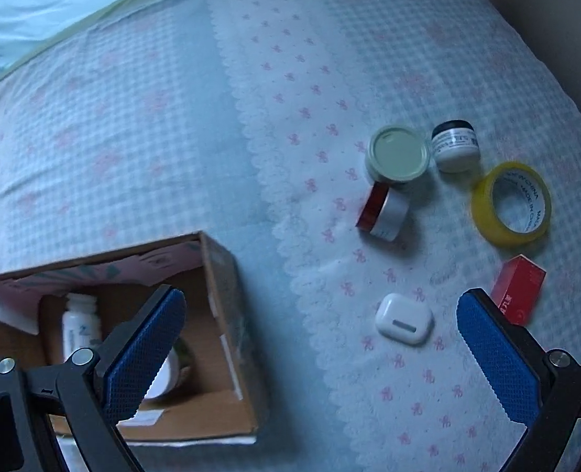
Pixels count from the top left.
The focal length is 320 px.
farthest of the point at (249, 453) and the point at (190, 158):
The point at (190, 158)
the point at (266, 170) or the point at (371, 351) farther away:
The point at (266, 170)
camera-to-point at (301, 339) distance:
32.6 cm
